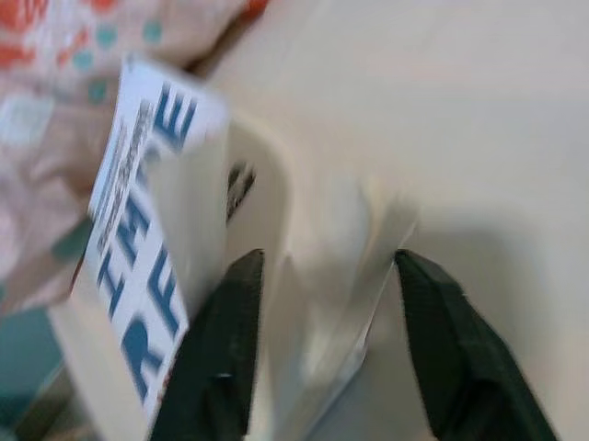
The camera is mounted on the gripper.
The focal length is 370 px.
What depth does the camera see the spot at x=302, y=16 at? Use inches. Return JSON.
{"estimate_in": 8.6}
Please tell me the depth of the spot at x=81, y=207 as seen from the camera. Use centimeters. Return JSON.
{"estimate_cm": 26.1}
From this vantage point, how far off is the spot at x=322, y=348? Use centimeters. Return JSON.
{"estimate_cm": 11.0}
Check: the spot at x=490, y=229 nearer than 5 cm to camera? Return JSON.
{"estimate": false}
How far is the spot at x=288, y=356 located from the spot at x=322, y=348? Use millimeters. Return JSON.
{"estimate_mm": 15}
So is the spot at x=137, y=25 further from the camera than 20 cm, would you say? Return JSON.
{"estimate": true}
